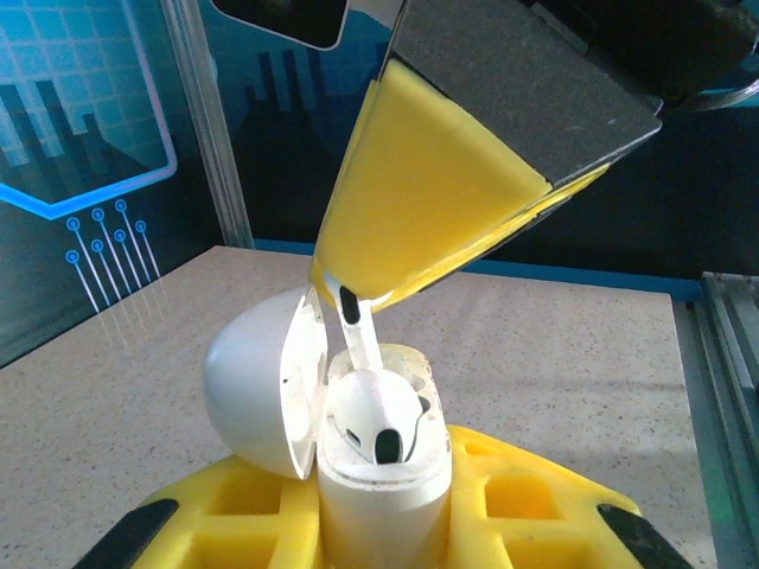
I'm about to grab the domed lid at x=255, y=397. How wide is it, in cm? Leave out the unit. 1.9
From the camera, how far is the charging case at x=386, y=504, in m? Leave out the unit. 0.060
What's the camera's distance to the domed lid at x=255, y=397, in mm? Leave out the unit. 61
